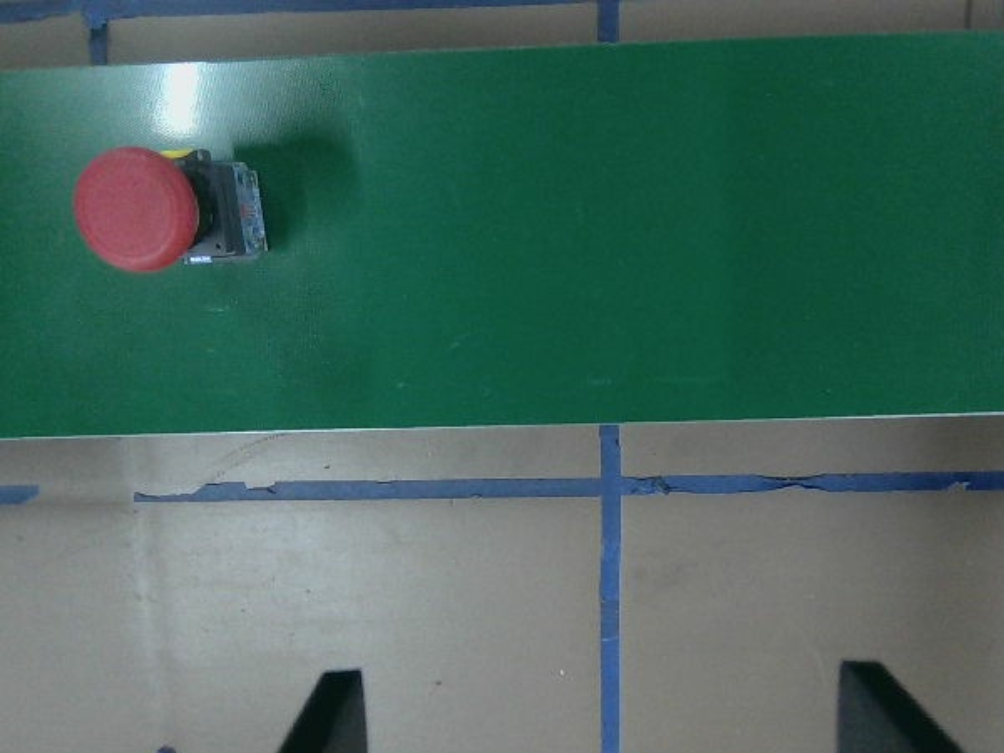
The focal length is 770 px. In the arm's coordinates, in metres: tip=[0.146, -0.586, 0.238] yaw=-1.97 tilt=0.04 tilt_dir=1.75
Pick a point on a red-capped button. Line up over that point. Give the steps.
Red-capped button: at (136, 201)
Where the gripper would land: (578, 461)
Error right in the image ≈ -0.143 m
Error up in the image ≈ 0.115 m
Image right, in the arm's axes = (cos(yaw), sin(yaw)) = (cos(-1.97), sin(-1.97)) = (-0.389, -0.921)
Image up, in the arm's axes = (-sin(yaw), cos(yaw)) = (0.921, -0.389)
Move = error right × image right + error up × image up = -0.143 × (-0.389, -0.921) + 0.115 × (0.921, -0.389) = (0.162, 0.087) m
Target = tip + move = (0.146, -0.586) + (0.162, 0.087) = (0.308, -0.499) m
Length of the move = √(0.162² + 0.087²) = 0.184 m
Lined up before the move (within 0.02 m)? 0.184 ≥ 0.02, so no
